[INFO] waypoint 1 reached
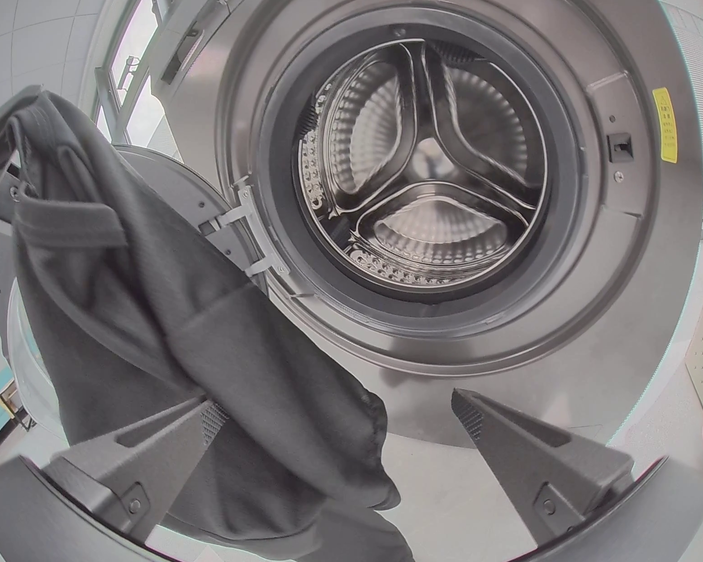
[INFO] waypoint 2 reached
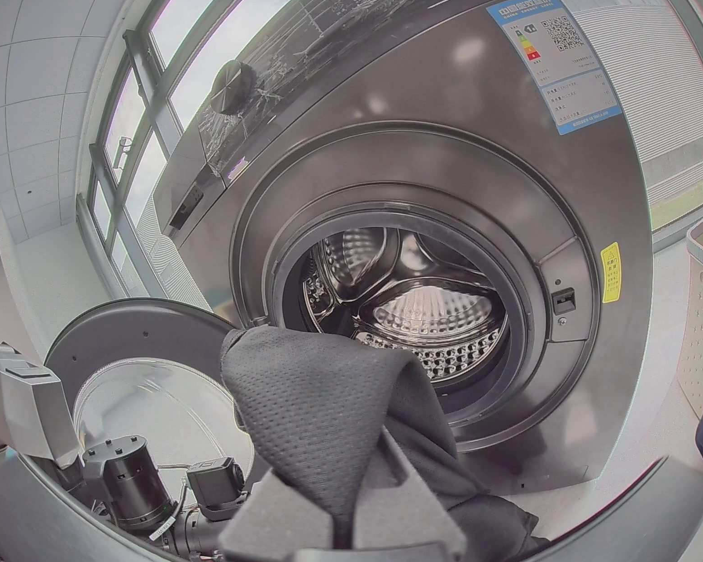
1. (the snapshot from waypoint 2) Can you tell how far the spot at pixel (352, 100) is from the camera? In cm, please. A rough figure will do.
Depth: 16 centimetres.
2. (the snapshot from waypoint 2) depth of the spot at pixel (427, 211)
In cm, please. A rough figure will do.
Close to 19 centimetres.
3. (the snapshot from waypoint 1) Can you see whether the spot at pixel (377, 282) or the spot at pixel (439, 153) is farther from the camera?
The spot at pixel (439, 153), I'd say.
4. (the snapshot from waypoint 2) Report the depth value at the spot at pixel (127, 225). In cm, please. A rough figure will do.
Somewhere near 186 centimetres.
